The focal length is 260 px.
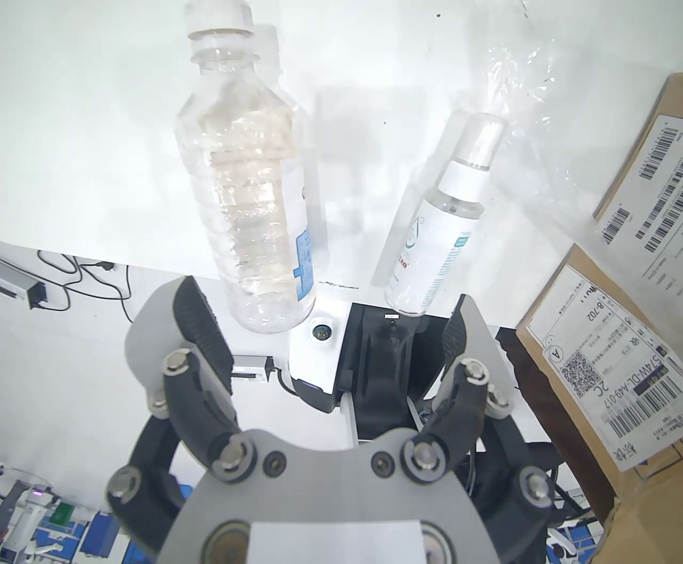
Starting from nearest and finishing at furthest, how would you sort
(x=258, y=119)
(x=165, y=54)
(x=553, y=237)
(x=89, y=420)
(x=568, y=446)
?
(x=258, y=119) → (x=165, y=54) → (x=553, y=237) → (x=568, y=446) → (x=89, y=420)

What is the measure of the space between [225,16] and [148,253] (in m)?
0.189

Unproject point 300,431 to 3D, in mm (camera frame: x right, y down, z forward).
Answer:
(-216, 989, 1690)

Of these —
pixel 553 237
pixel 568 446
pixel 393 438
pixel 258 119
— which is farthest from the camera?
pixel 568 446

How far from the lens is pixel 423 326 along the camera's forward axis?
78.3cm

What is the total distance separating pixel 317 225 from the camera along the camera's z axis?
20.3 centimetres

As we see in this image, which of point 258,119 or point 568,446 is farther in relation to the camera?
point 568,446

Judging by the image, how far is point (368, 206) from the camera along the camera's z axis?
192mm

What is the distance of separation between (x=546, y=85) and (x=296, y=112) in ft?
0.504

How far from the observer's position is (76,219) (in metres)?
0.200

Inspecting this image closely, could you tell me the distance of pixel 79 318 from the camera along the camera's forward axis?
1128mm

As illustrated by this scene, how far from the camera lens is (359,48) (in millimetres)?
136

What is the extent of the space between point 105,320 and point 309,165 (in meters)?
1.432

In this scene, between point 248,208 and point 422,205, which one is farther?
point 422,205

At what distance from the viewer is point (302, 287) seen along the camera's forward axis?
17.5 cm

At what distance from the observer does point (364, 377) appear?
2.624 feet

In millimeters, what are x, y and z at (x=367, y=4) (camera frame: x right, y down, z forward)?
(19, -147, 124)

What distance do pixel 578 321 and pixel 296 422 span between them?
5.637ft

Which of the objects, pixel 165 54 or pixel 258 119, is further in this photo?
pixel 165 54

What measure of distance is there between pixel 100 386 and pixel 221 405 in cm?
197.8

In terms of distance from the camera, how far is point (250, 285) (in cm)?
16.0

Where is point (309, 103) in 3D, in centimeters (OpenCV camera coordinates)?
(-1.4, -11.1, 15.3)

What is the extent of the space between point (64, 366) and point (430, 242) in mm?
2018
